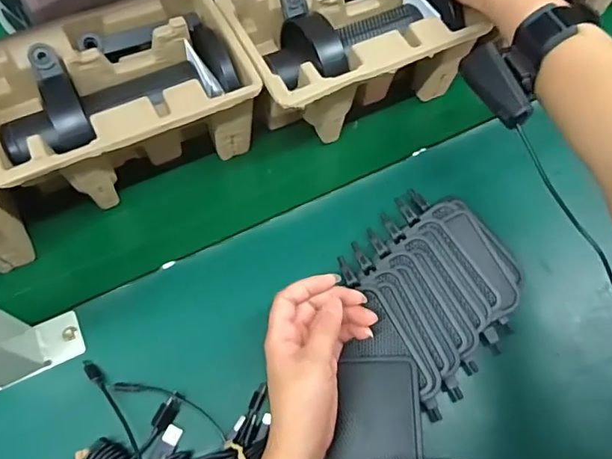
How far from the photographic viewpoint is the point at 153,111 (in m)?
0.415

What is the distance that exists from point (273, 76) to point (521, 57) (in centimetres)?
20.4

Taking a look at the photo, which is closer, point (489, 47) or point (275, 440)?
point (275, 440)

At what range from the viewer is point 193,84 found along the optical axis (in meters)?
0.427

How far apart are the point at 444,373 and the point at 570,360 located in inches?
5.32

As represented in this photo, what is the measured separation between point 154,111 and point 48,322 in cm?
20.3

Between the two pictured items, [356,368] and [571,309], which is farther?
[571,309]

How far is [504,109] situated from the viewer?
0.419 meters

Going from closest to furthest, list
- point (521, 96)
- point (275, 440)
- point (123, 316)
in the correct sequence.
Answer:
point (275, 440)
point (521, 96)
point (123, 316)

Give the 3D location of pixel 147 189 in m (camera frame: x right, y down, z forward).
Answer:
(-0.166, -0.042, 0.533)

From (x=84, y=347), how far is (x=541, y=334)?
408 mm

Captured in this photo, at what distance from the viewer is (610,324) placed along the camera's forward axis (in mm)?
448

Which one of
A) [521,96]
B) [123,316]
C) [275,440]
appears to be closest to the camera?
[275,440]

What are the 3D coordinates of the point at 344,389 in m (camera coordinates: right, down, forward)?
(0.031, 0.130, 0.412)

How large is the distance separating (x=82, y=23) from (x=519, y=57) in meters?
0.378

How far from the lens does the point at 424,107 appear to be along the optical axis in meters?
0.580

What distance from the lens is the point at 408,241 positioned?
1.502 ft

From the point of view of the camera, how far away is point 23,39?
43.3 centimetres

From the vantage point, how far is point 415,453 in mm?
386

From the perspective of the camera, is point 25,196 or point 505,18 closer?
point 505,18

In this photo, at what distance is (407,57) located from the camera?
44.6 centimetres

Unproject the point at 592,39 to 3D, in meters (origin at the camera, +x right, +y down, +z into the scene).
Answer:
(0.211, -0.139, 0.371)

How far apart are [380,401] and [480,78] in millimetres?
279
